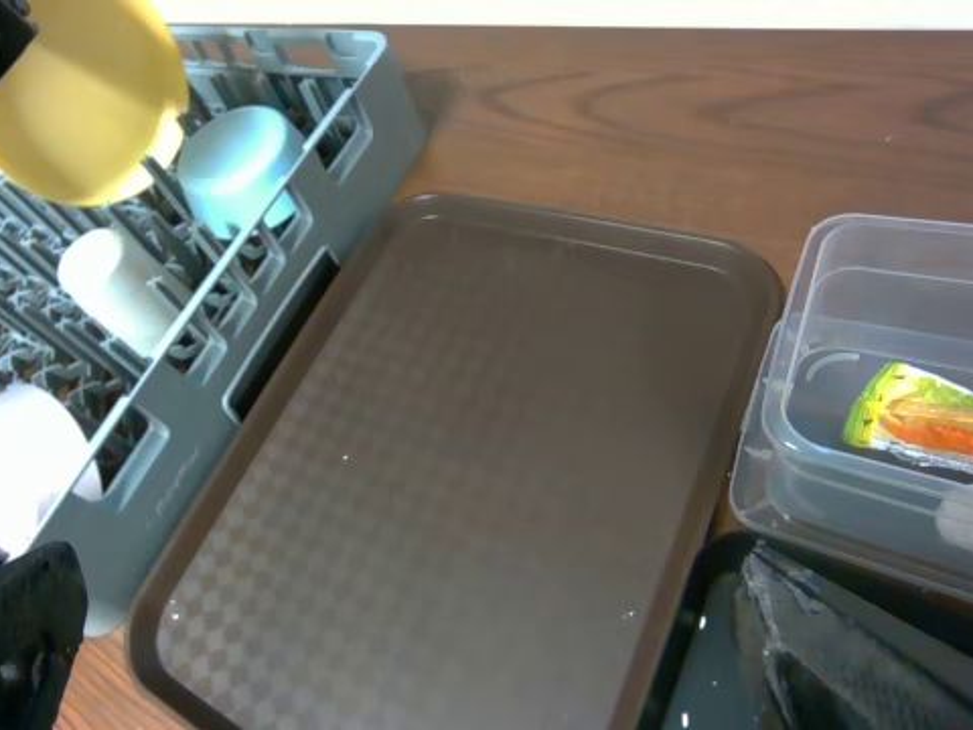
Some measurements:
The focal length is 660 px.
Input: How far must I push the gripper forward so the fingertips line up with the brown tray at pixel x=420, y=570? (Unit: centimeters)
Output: 23.1
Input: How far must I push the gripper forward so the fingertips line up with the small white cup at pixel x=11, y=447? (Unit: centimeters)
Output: 26.6
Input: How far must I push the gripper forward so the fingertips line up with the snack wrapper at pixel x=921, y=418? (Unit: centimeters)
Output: 21.4
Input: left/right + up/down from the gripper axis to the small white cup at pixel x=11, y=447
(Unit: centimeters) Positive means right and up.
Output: -23.8, -14.1
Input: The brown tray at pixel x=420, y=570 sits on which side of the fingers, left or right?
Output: right
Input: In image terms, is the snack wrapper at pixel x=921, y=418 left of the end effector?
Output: no
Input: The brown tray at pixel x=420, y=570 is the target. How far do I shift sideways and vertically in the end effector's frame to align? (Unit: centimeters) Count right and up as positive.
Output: 1.1, -20.2
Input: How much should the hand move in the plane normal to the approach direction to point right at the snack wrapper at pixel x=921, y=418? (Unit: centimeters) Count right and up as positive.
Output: 25.9, -8.9
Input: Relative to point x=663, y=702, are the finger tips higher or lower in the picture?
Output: higher
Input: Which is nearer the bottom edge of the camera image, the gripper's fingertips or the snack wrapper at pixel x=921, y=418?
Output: the gripper's fingertips
